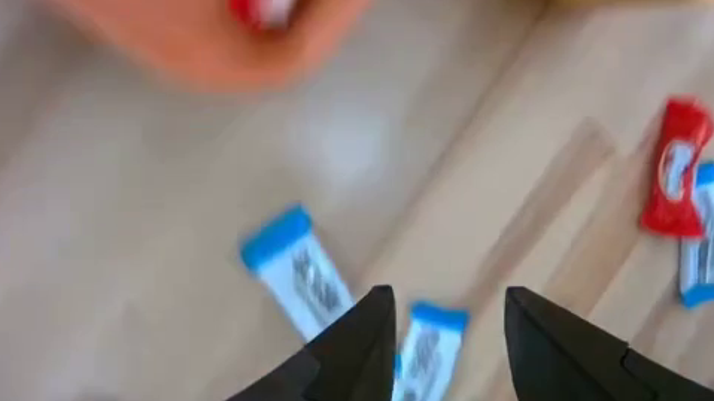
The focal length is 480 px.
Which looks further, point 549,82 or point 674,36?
point 674,36

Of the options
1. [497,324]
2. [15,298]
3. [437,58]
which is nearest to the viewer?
[15,298]

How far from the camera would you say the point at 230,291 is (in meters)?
0.22

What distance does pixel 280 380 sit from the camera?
6.5 cm

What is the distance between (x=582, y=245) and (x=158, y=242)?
0.23 meters

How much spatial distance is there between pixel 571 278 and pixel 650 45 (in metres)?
0.15

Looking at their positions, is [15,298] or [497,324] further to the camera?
[497,324]

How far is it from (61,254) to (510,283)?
0.701ft

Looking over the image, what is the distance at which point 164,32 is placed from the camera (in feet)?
0.65

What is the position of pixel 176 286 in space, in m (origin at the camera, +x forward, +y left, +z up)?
(0.215, 0.077, -0.037)

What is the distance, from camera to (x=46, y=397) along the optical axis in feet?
0.68

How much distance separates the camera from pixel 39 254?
19.9 centimetres

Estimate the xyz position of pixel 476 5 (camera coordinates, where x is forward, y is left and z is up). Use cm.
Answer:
(23.9, -6.0, 9.7)

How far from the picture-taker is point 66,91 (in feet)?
0.64

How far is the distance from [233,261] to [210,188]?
3.4 centimetres

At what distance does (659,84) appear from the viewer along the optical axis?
10.96 inches

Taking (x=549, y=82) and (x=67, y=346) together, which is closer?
(x=67, y=346)

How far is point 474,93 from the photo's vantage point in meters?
0.24

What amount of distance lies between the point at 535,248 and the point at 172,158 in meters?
0.19

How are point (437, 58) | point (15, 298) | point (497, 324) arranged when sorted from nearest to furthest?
point (15, 298)
point (437, 58)
point (497, 324)

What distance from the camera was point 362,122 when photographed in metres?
0.23

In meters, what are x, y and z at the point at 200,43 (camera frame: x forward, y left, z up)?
(0.200, 0.061, 0.062)

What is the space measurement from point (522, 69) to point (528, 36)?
0.02m
